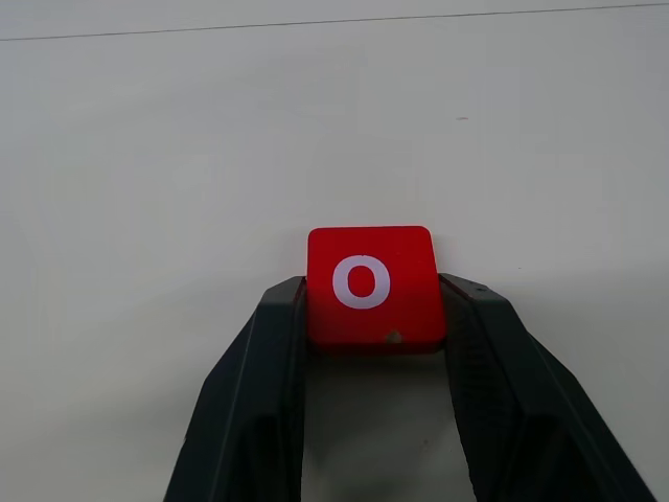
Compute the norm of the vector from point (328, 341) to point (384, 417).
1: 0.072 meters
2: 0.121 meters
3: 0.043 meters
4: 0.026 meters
4
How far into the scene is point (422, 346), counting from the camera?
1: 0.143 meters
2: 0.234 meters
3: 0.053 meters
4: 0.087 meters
4
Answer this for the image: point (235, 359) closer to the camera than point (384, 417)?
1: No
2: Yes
2
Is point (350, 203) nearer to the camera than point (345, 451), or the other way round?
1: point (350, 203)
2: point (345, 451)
2
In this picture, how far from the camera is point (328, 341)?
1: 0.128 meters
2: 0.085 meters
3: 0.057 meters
2
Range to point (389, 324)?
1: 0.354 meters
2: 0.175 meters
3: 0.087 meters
3
